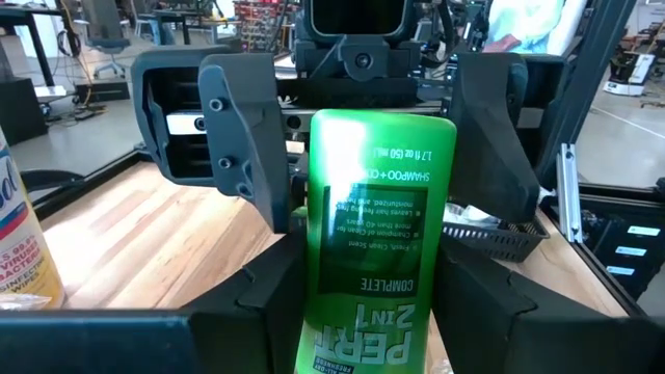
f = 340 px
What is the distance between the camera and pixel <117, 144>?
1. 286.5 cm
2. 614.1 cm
1

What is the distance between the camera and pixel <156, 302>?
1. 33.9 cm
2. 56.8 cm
1

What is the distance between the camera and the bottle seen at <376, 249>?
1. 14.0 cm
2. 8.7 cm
2

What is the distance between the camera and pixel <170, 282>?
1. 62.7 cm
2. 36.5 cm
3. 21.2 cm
2

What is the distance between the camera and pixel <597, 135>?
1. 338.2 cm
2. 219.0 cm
1

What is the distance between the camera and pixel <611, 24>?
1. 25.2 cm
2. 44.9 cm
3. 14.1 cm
2

